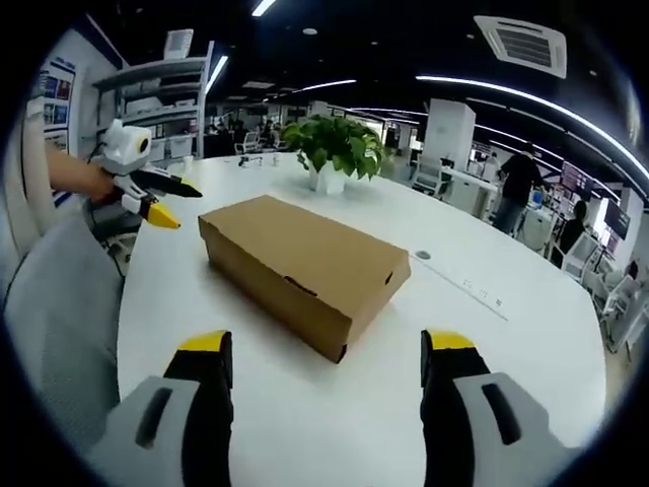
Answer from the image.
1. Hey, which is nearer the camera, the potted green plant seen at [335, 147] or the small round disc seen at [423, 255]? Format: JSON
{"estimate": "small round disc"}
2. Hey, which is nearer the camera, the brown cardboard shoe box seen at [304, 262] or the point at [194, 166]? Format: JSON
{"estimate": "brown cardboard shoe box seen at [304, 262]"}
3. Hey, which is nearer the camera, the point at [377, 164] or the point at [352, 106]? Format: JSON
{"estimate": "point at [377, 164]"}
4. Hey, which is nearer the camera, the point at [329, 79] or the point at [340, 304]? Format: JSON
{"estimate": "point at [340, 304]"}
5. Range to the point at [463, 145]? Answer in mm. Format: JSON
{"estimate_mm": 4221}
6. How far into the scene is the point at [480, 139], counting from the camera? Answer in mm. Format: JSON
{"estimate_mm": 4605}
